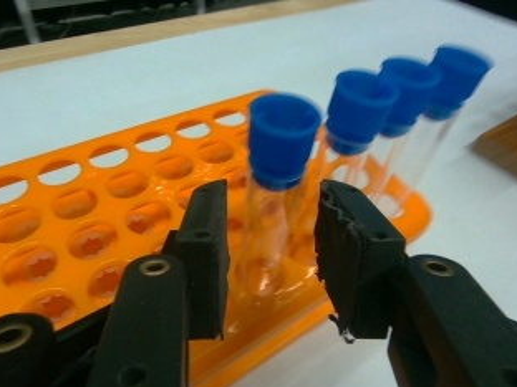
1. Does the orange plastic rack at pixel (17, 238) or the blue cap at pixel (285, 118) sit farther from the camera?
The orange plastic rack.
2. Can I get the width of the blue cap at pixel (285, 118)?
0.5 inches.
